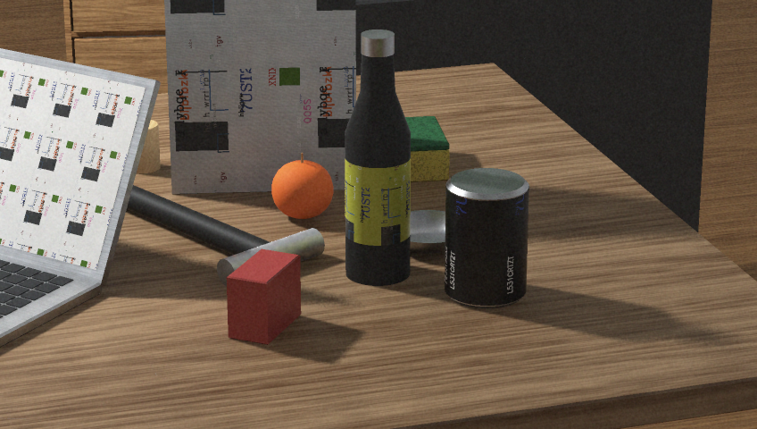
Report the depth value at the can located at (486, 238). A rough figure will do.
About 1.8 m.
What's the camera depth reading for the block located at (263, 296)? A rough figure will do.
About 1.8 m.
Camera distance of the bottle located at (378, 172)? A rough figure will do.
About 1.9 m.
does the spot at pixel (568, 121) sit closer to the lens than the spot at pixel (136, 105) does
No.
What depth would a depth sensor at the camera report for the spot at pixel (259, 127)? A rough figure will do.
About 2.1 m.
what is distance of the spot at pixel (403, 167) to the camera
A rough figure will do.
About 1.9 m.
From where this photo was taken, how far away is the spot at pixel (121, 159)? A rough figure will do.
About 1.9 m.
